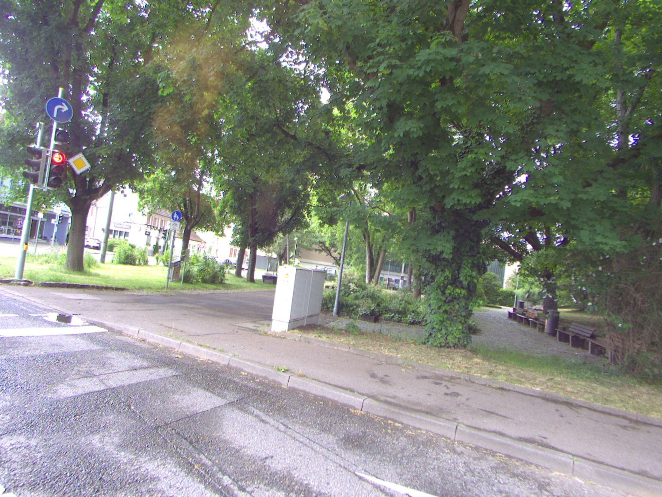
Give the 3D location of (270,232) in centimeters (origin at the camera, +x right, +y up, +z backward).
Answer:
(-400, 102, -2678)

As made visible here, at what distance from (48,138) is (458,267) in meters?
12.9

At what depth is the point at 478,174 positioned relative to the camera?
6.17 m

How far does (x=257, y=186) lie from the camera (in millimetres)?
23603

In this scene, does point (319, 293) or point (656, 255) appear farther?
point (319, 293)

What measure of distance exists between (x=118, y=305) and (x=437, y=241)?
7.42m

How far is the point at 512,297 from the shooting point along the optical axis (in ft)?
176

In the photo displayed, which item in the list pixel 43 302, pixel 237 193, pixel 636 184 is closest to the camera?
pixel 636 184

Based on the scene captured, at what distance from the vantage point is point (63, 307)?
8056 millimetres

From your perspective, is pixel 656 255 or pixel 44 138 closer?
pixel 656 255

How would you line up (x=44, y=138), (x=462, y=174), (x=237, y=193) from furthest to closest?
(x=237, y=193) → (x=44, y=138) → (x=462, y=174)

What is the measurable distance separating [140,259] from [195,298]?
20.1 meters

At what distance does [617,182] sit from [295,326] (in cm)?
636

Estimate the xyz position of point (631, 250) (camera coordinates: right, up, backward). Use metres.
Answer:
(4.72, -0.04, -6.62)

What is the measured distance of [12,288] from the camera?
31.3ft

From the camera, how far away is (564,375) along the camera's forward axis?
7.90 metres

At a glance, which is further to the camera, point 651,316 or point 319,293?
point 319,293

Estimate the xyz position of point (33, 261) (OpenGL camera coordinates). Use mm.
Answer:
(-13769, -566, -18330)

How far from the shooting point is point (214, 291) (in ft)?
58.2

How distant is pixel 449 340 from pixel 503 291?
4939 centimetres

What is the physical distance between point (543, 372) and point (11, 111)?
18465 millimetres

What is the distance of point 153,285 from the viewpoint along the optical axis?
15627 mm

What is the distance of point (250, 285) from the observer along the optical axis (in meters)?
24.2
